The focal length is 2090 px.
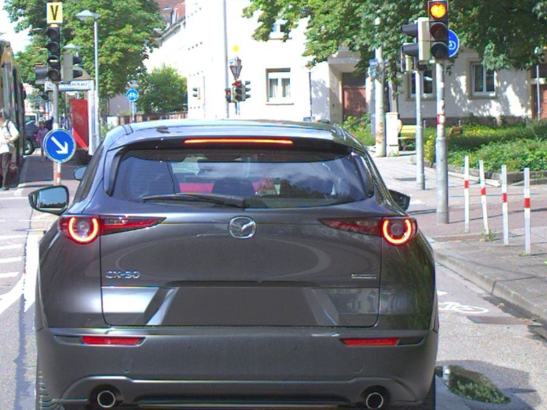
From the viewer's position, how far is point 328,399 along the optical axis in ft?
28.7

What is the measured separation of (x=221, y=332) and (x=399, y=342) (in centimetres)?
75

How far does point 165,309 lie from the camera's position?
8752mm

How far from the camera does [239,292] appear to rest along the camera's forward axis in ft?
28.9

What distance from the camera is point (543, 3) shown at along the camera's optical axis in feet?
166

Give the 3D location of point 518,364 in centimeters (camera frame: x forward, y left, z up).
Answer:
(1375, -160, -103)

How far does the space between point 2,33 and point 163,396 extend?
39.2m

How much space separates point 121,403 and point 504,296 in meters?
10.7

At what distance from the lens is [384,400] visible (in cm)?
896

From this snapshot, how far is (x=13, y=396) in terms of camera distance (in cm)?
1172

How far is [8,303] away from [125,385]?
28.8 ft

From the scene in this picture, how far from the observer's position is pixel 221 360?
876 centimetres

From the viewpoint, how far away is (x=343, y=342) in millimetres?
8727

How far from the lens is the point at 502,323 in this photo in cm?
1651

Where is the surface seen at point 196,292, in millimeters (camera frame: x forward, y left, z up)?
(8768, 324, -364)

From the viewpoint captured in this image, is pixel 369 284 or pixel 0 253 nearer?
pixel 369 284

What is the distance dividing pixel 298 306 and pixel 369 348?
0.35m

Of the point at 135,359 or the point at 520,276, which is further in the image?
the point at 520,276

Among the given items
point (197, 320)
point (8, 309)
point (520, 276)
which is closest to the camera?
point (197, 320)

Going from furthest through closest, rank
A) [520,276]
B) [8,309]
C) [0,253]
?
[0,253], [520,276], [8,309]

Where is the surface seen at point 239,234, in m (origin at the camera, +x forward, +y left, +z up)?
(8.75, 0.14, -0.12)

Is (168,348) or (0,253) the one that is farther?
(0,253)

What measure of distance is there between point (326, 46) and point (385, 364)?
69.7 m
